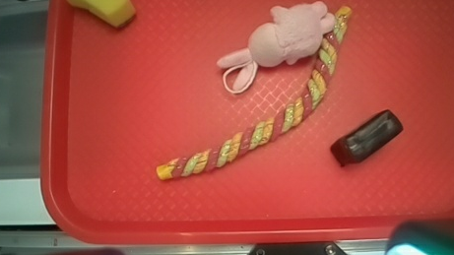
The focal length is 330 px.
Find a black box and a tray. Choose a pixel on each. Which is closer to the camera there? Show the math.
Black box: pixel (366, 137), depth ≈ 25.5 cm
Tray: pixel (146, 109), depth ≈ 29.6 cm
Depths: 25.5 < 29.6
Closer: black box
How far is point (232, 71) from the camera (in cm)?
29.9
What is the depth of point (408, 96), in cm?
29.9
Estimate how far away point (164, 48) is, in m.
0.301
